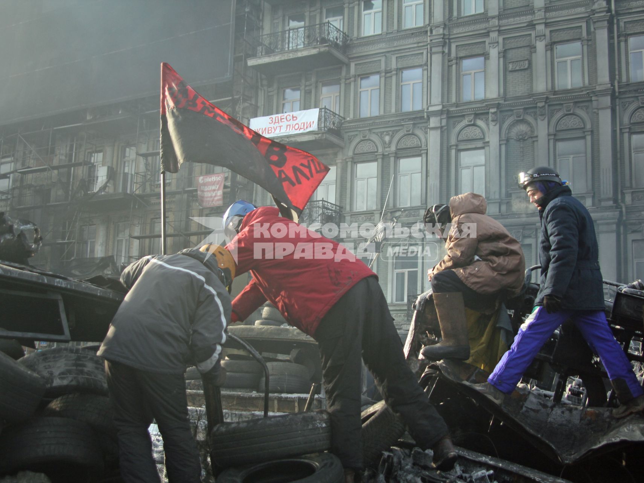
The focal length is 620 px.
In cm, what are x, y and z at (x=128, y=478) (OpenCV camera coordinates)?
(-104, 127, 333)

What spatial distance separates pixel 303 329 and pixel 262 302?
591 millimetres

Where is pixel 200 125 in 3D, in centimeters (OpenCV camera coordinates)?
(-104, -100, 532)

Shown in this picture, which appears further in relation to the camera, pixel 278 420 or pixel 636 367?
pixel 636 367

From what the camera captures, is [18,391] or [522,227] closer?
[18,391]

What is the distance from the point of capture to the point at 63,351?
4400mm

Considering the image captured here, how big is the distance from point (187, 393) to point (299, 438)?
11.1 ft

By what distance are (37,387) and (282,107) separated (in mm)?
25883

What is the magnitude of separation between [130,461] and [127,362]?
55 cm

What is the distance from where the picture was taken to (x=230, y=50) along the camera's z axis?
29400 mm

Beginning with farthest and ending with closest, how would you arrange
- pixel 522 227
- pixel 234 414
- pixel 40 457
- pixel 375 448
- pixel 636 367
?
pixel 522 227, pixel 636 367, pixel 234 414, pixel 375 448, pixel 40 457

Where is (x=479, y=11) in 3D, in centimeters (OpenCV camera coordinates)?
(637, -929, 2486)

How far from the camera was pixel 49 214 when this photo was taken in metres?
34.7

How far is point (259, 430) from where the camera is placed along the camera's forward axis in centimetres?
373

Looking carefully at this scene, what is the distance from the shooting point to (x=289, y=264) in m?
4.00

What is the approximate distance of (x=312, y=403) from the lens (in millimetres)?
6674

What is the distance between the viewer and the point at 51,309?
13.0ft

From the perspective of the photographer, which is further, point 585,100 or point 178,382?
point 585,100

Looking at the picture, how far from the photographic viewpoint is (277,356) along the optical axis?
9.19 meters

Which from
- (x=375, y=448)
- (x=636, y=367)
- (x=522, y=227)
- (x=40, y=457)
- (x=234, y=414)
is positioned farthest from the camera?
(x=522, y=227)

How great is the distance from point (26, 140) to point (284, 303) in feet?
124

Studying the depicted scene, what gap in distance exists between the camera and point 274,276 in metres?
4.05

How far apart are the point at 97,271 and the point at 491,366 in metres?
27.4
